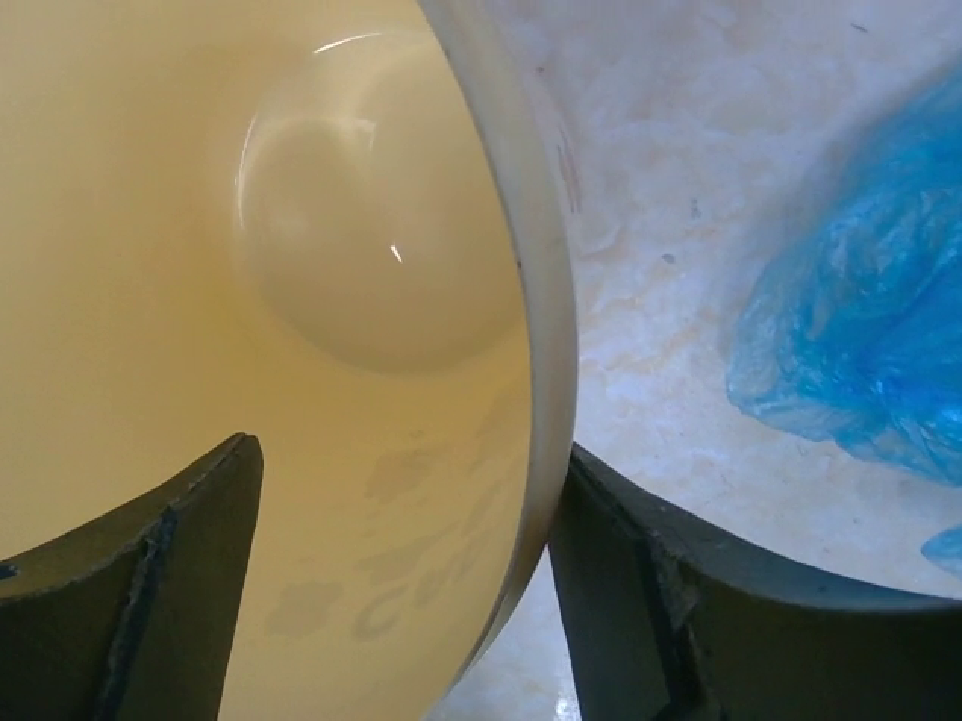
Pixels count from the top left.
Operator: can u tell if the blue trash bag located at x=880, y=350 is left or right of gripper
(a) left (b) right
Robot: b
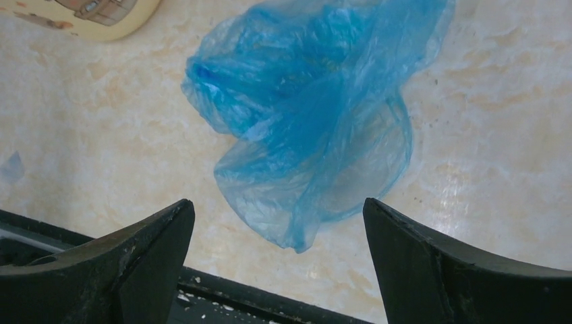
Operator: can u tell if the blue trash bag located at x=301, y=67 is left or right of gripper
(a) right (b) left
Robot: a
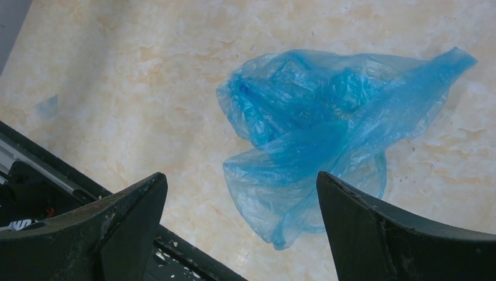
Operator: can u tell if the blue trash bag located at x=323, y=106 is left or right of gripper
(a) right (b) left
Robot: a
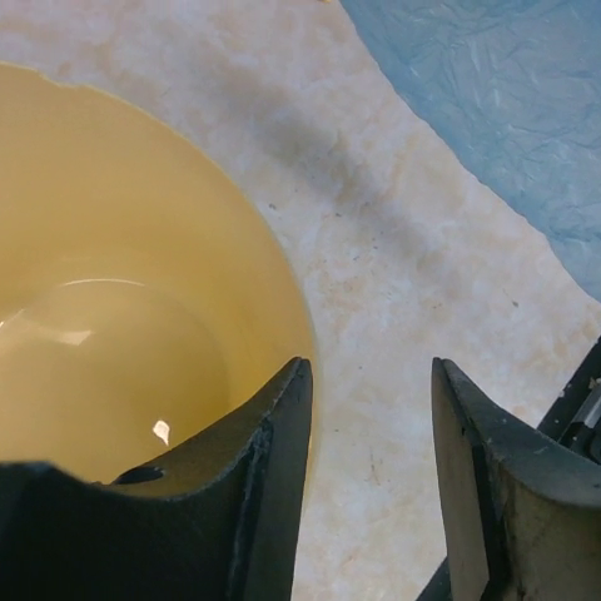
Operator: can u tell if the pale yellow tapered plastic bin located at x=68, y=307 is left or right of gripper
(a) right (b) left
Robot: b
